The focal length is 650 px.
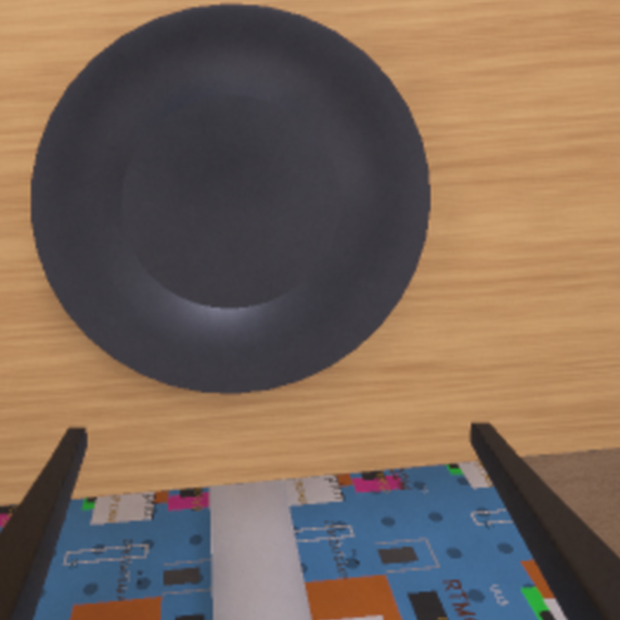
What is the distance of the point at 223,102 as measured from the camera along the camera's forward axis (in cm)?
29.7

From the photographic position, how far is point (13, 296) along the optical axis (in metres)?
0.321

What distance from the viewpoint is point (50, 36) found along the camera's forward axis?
0.275m

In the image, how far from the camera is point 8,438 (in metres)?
0.352

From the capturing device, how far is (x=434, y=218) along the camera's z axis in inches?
13.50

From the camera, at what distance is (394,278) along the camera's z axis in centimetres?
33.5

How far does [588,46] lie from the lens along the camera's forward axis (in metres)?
0.321

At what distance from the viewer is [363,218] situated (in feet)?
1.074

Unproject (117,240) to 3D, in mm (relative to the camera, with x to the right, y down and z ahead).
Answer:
(-97, -36, 313)
